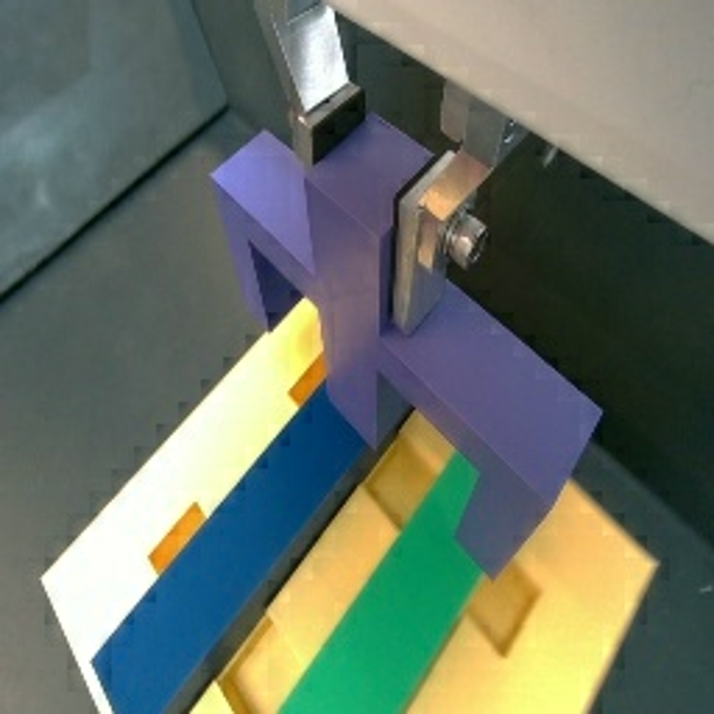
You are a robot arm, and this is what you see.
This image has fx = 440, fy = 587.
Prompt: How far is pixel (698, 447) from where the picture was taken, in cm? Return JSON.
Response: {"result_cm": 24.7}

Prompt: Which of pixel (154, 542) and pixel (101, 458) is at the greater distance from the camera? Return JSON.
Response: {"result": "pixel (101, 458)"}

Prompt: Can you tell how far pixel (165, 626) is from the camera, in cm? Return JSON.
Response: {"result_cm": 19.6}

